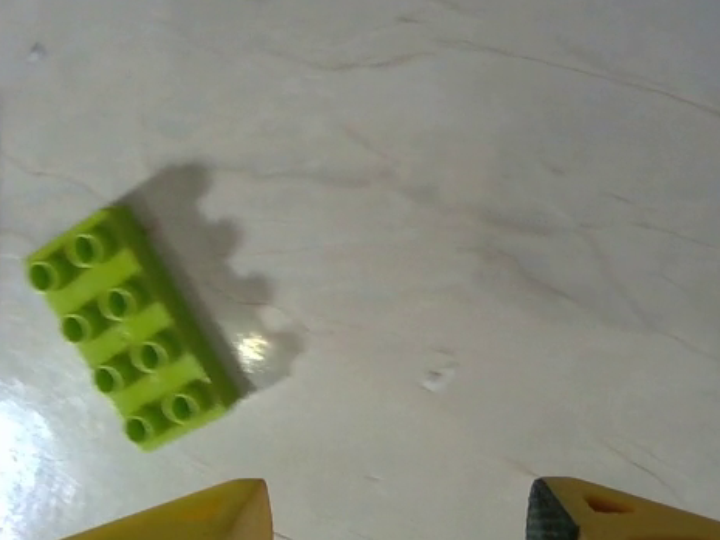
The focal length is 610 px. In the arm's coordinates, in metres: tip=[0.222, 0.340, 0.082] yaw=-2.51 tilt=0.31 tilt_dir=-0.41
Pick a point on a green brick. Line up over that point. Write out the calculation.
Green brick: at (133, 327)
Spot straight below the gripper: (440, 366)
Error right in the picture ≈ -0.082 m
Error up in the picture ≈ 0.010 m
Picture right, in the arm's axes = (cos(yaw), sin(yaw)) = (cos(-2.51), sin(-2.51)) = (-0.807, -0.590)
Picture up, in the arm's axes = (-sin(yaw), cos(yaw)) = (0.590, -0.807)
Move = error right × picture right + error up × picture up = -0.082 × (-0.807, -0.590) + 0.010 × (0.590, -0.807) = (0.072, 0.040) m
Goal = tip + move = (0.222, 0.340) + (0.072, 0.040) = (0.294, 0.380) m
Distance to move = √(0.072² + 0.040²) = 0.082 m
Lined up before the move (within 0.02 m)? 0.082 ≥ 0.02, so no
